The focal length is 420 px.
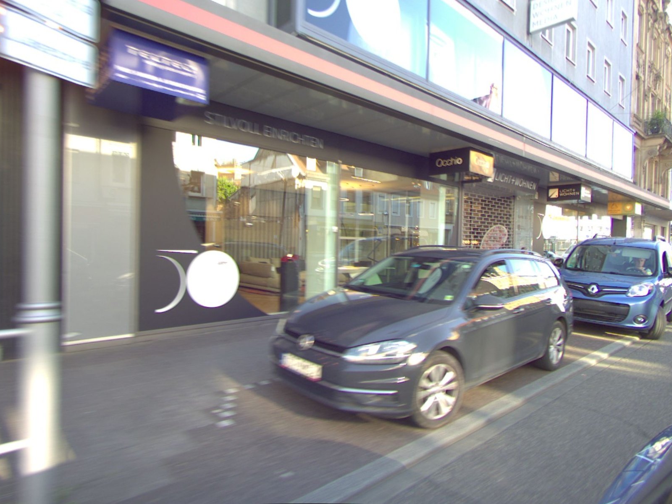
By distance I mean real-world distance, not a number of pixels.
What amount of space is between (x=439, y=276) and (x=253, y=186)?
8.51m

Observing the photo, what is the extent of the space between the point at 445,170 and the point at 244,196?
20.4 ft

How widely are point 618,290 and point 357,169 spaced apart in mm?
5484

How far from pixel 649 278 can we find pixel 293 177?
7880 millimetres

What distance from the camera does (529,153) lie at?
10006 millimetres

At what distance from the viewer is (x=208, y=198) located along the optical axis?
1290 centimetres

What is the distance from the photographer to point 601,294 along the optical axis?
7610 millimetres

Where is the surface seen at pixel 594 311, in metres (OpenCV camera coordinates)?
(4.60, 1.01, 7.75)

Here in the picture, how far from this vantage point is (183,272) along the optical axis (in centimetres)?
589

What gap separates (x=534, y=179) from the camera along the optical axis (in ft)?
41.8

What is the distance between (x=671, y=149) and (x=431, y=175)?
83.6 feet

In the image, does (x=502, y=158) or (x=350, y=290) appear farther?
(x=502, y=158)

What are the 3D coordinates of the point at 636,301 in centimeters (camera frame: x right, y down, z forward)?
(506, 80, 733)

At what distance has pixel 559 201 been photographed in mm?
15864

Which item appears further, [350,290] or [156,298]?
[156,298]

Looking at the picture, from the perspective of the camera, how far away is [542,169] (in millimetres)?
12172

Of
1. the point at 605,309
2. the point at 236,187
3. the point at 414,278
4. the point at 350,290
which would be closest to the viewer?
the point at 350,290

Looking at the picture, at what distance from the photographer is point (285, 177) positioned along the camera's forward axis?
1120 centimetres

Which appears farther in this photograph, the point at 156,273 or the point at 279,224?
the point at 279,224

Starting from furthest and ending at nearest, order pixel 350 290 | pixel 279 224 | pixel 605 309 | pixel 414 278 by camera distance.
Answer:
pixel 279 224 → pixel 605 309 → pixel 414 278 → pixel 350 290

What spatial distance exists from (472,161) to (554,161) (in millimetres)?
3628

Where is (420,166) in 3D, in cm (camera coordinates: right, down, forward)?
(196, -194, 992)

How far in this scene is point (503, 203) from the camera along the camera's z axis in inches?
580
